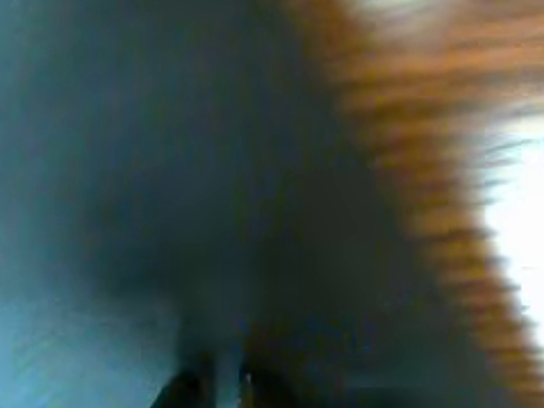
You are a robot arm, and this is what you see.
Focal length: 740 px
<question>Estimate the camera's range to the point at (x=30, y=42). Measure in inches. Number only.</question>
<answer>3.8</answer>
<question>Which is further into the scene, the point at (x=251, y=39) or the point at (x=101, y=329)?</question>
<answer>point at (x=101, y=329)</answer>
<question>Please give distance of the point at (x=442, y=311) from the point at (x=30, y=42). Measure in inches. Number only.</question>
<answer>2.7</answer>
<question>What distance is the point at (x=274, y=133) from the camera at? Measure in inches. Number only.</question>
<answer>3.9</answer>
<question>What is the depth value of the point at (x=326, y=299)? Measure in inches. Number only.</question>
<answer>4.4</answer>
